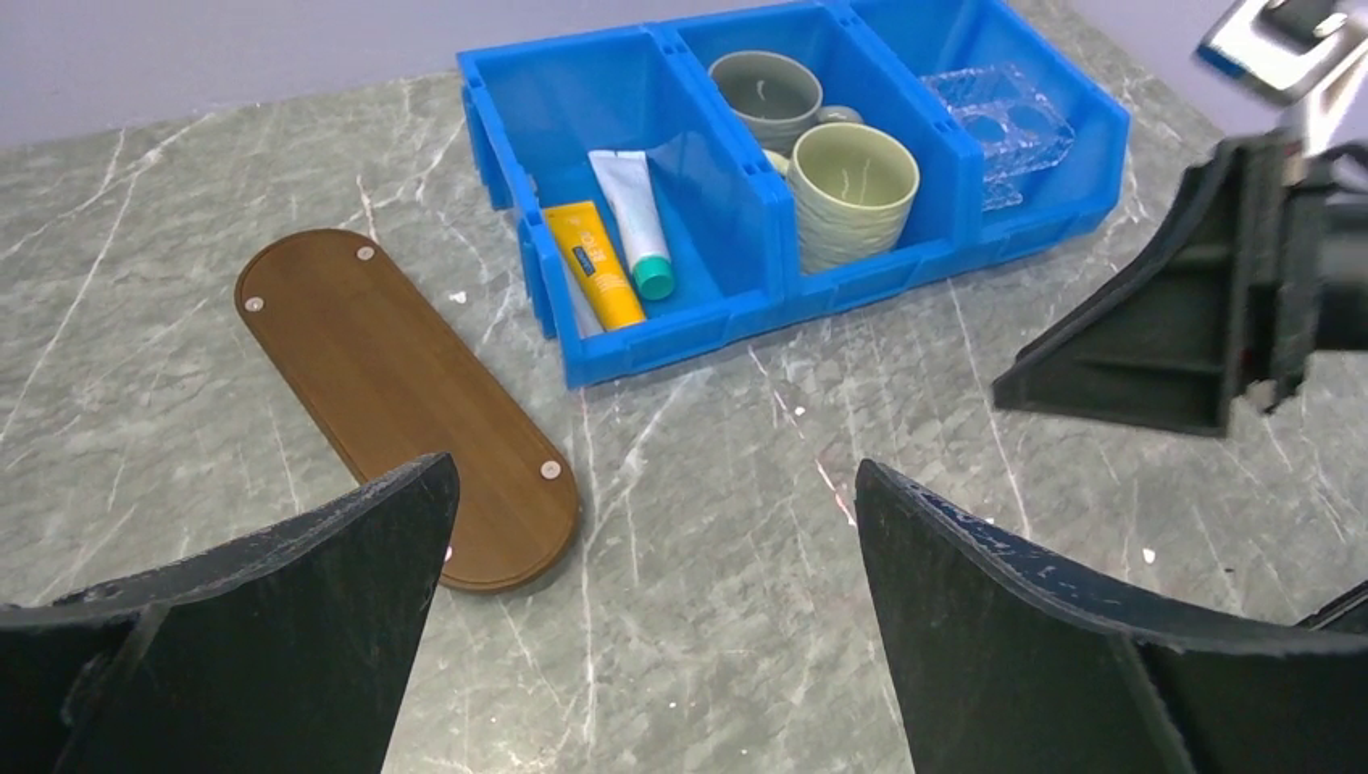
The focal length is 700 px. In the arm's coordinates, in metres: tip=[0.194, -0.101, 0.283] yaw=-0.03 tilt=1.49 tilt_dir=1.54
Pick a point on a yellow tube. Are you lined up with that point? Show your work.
Yellow tube: at (571, 218)
Where the gripper would land if it went straight down: (616, 707)
Gap right in the image ~ -0.058 m
Gap up in the image ~ 0.343 m
Image right, in the arm's axes = (cos(yaw), sin(yaw)) = (cos(-0.03), sin(-0.03)) = (1.000, -0.030)
Image up, in the arm's axes = (-sin(yaw), cos(yaw)) = (0.030, 1.000)
Move = gap right * image right + gap up * image up = -0.058 * (1.000, -0.030) + 0.343 * (0.030, 1.000) = (-0.048, 0.345) m
New position = tip + move = (0.194, -0.101) + (-0.048, 0.345) = (0.146, 0.244) m
Length of the move = sqrt((-0.048)**2 + 0.345**2) = 0.348 m
Lined up (within 0.02 m)? 0.348 >= 0.02, so no
